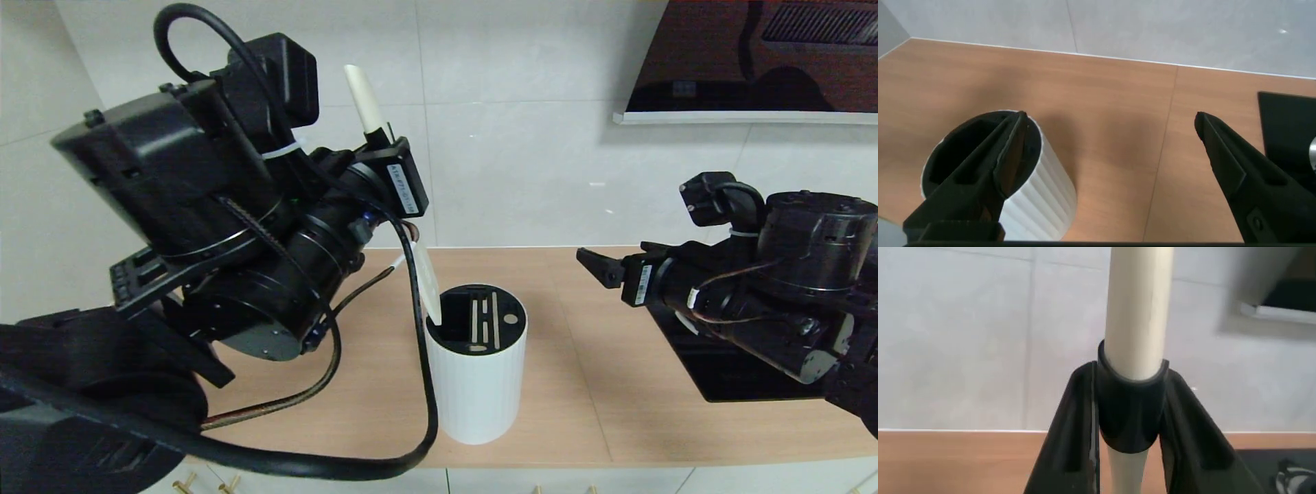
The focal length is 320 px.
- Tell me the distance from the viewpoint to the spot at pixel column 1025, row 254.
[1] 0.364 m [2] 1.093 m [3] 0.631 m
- 3
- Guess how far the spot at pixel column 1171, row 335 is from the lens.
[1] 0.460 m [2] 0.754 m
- 2
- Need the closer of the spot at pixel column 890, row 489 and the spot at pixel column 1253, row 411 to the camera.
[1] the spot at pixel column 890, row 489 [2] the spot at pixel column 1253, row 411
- 1
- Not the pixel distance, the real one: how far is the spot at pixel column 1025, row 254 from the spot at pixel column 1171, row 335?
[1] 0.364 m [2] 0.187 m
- 1
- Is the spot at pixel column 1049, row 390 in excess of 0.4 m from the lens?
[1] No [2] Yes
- 2
